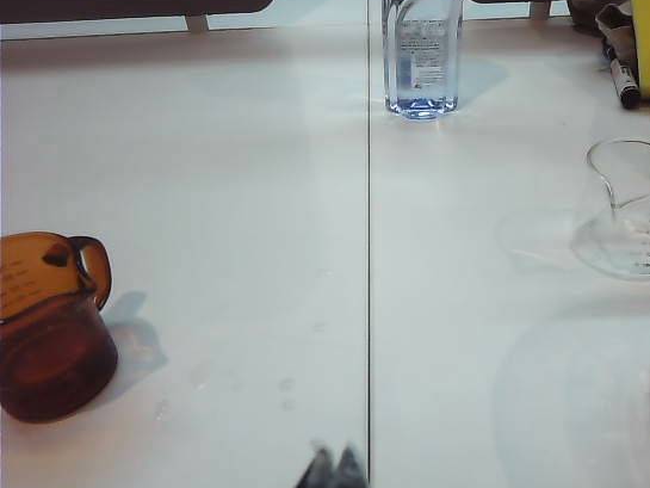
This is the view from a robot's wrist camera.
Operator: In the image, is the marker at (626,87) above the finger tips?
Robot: yes
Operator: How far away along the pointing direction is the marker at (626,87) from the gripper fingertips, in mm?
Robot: 393 mm
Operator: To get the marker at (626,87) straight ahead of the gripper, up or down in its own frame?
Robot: down
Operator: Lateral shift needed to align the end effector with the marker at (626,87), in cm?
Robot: right by 19.7 cm
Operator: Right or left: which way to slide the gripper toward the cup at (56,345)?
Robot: left
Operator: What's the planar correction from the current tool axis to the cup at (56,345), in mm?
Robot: left by 127 mm, down by 66 mm
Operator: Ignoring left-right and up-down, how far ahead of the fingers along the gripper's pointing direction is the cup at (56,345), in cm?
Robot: 10.2 cm
